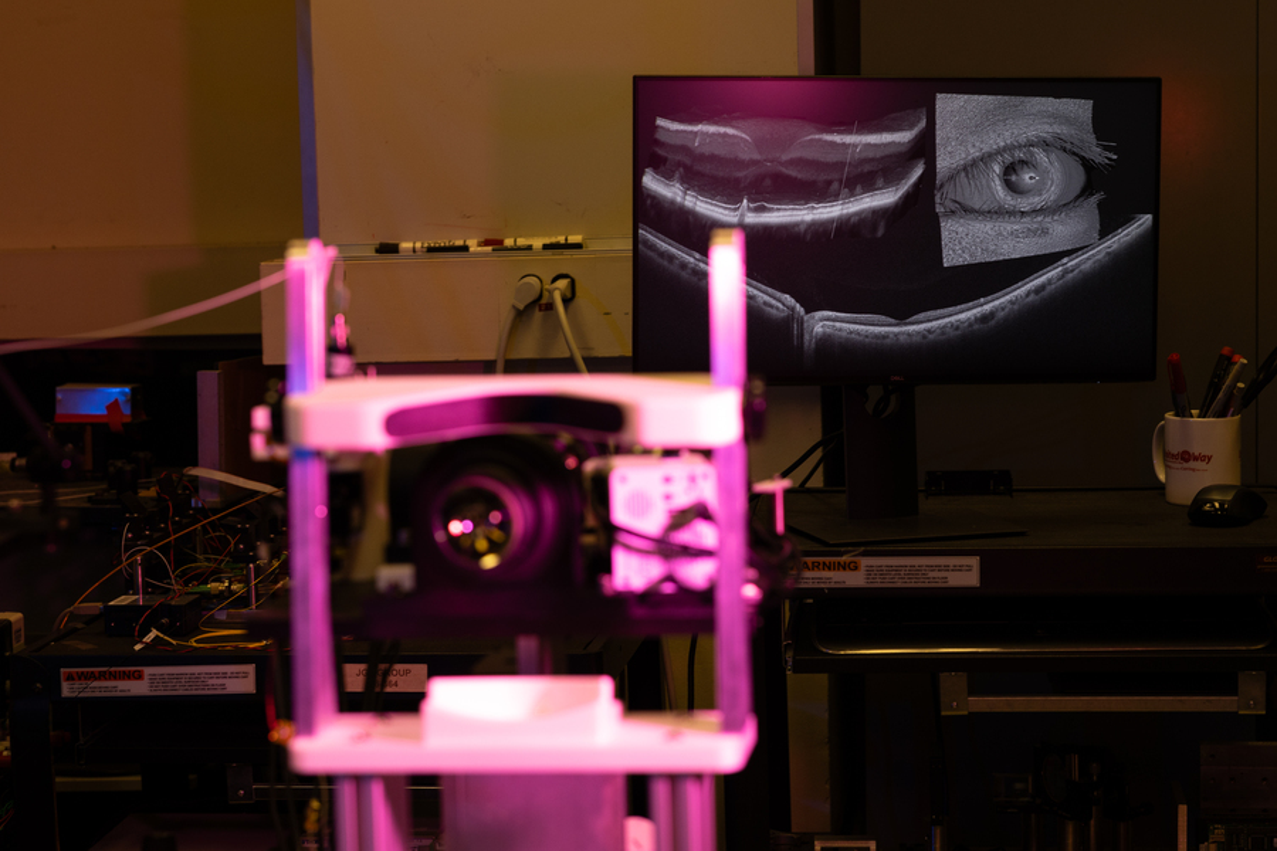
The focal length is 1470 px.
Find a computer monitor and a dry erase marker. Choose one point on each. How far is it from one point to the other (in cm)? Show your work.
Computer monitor: pixel (901, 230), depth ~ 151.0 cm
Dry erase marker: pixel (426, 247), depth ~ 178.7 cm
Offset across the image ~ 53.0 cm
Depth offset = 178.7 - 151.0 = 27.7 cm
Straight-line distance = sqrt(offset across the image**2 + depth offset**2) = sqrt(53.0**2 + 27.7**2) = 59.8 cm
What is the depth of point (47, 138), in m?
2.252
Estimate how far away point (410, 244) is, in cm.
179.8
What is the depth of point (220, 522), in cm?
169.3
